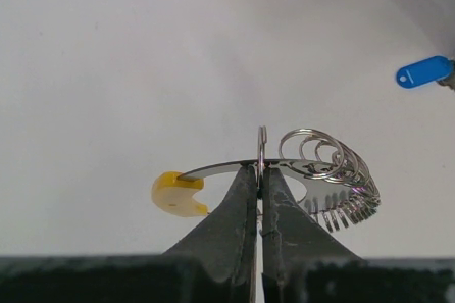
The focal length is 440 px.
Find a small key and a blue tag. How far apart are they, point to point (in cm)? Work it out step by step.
Small key: pixel (453, 81), depth ~ 38.2 cm
Blue tag: pixel (430, 69), depth ~ 38.9 cm
Difference in the image plane ~ 2.1 cm
Depth difference = 38.9 - 38.2 = 0.7 cm
Total distance = sqrt(difference in the image plane**2 + depth difference**2) = sqrt(2.1**2 + 0.7**2) = 2.2 cm
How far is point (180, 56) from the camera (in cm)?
45.2
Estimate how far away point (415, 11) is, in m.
0.416
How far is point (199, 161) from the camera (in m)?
0.404
